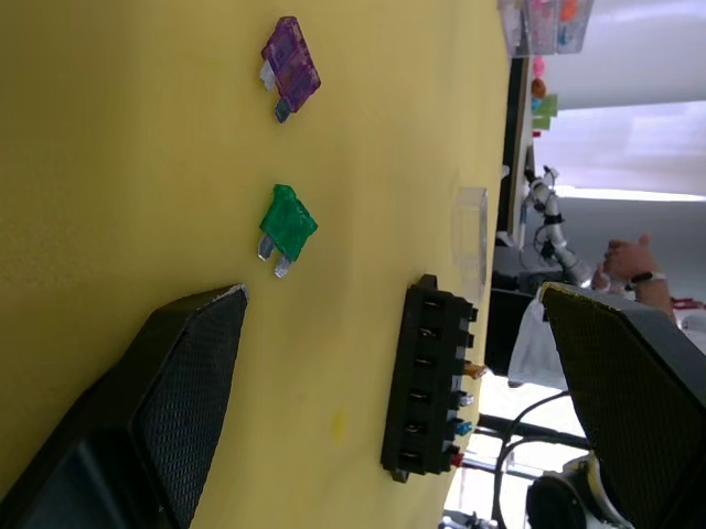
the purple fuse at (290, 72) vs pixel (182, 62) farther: the purple fuse at (290, 72)
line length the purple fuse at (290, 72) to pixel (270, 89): 0.007 meters
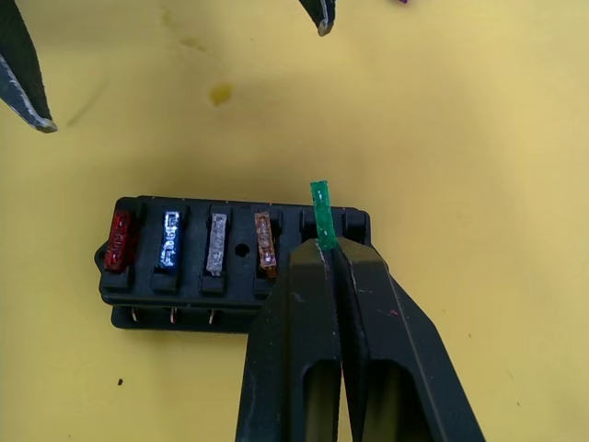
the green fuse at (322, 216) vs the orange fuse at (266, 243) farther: the orange fuse
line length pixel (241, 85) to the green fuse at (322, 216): 0.100 meters
